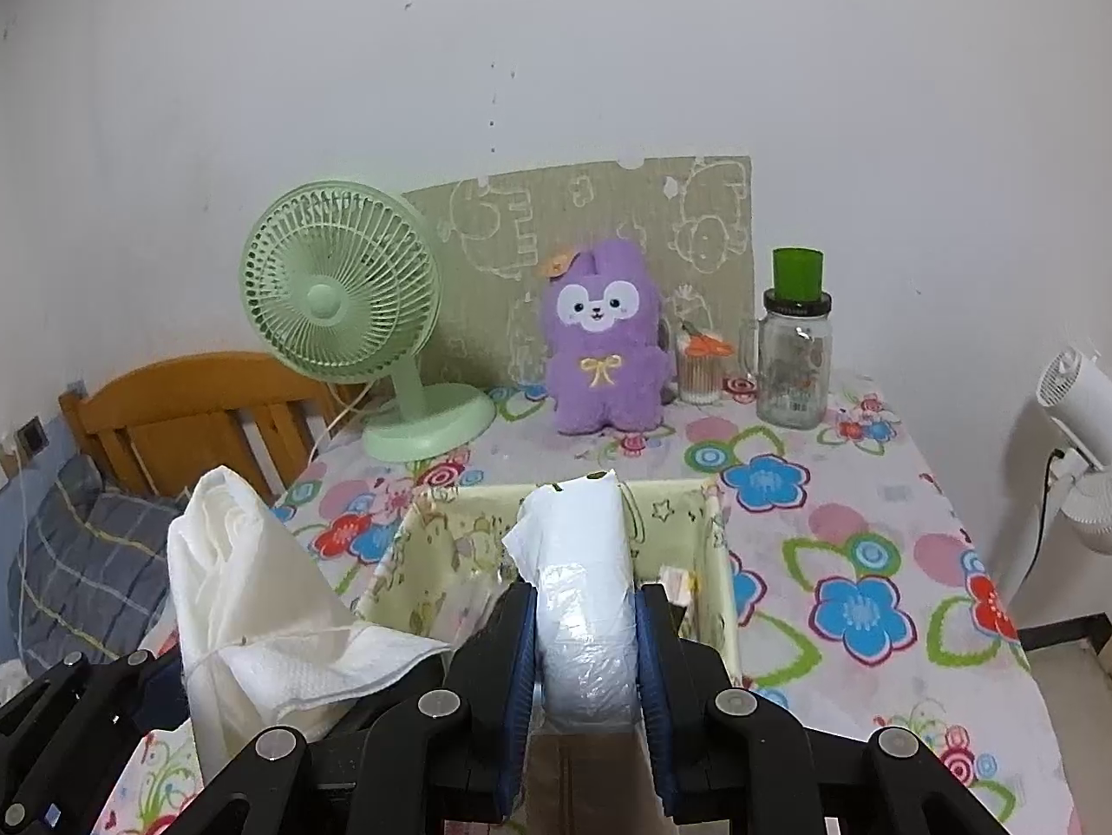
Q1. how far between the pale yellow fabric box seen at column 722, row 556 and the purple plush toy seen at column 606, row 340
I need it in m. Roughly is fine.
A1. 0.34

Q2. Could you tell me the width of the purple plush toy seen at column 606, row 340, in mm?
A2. 125

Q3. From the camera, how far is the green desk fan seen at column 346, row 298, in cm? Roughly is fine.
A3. 45

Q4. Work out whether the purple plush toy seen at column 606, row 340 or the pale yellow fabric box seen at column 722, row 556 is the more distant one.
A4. purple plush toy

